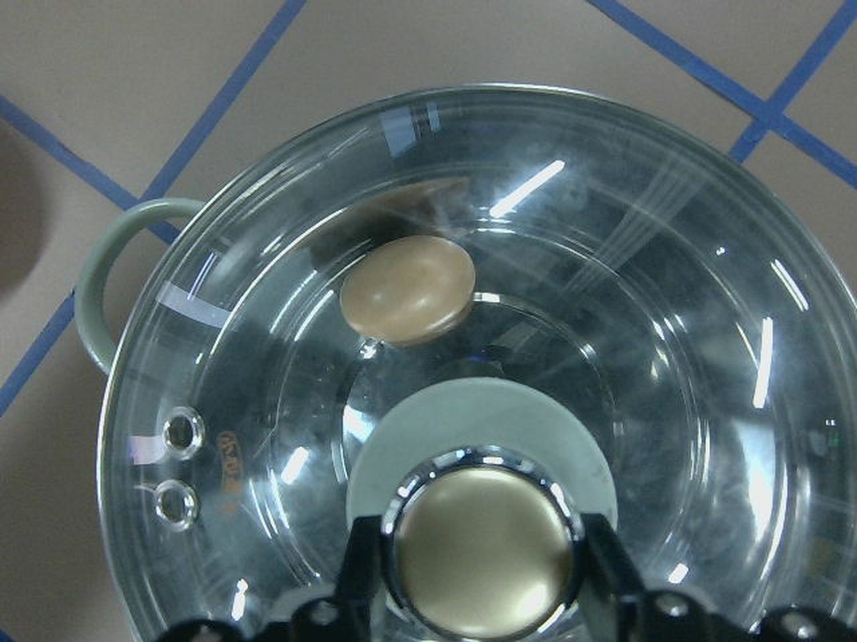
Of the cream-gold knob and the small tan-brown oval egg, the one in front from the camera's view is the cream-gold knob.
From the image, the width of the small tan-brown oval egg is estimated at six centimetres.
